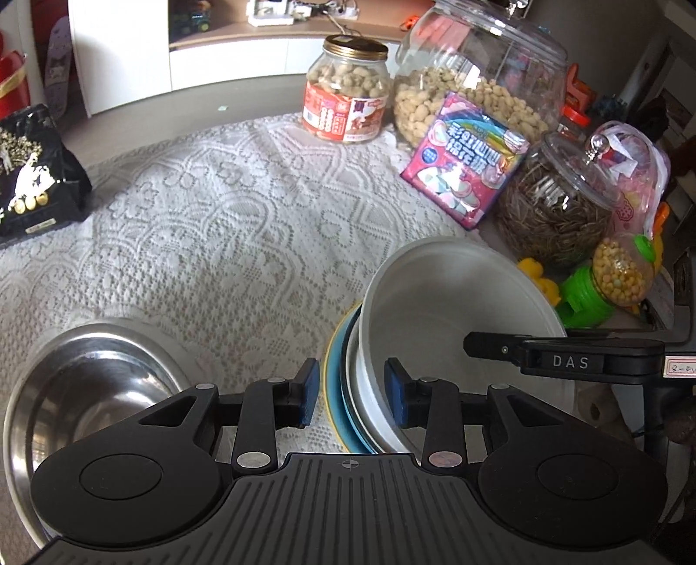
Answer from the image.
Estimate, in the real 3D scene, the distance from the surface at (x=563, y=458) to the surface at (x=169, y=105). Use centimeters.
159.8
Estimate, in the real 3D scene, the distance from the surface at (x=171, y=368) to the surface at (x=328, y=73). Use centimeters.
38.6
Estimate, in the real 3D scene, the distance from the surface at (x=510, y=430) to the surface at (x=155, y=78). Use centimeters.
169.5
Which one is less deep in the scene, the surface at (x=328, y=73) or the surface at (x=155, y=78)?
surface at (x=328, y=73)
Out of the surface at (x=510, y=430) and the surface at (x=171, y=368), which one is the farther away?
surface at (x=171, y=368)
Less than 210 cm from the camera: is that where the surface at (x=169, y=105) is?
Yes
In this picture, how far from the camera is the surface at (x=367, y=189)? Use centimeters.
38.5
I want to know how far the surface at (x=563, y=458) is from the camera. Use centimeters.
5.2
